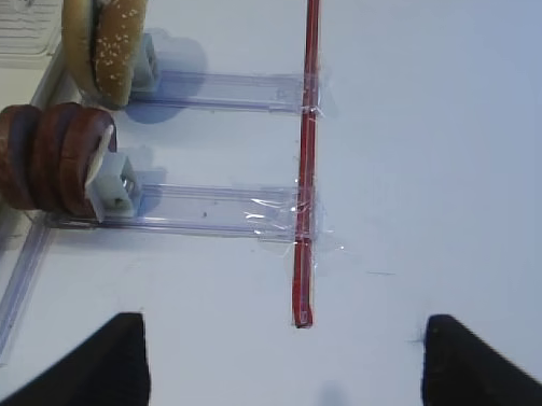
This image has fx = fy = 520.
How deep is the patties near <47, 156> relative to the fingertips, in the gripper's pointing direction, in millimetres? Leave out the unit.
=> 173
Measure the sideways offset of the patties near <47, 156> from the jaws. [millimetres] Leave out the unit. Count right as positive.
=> -125
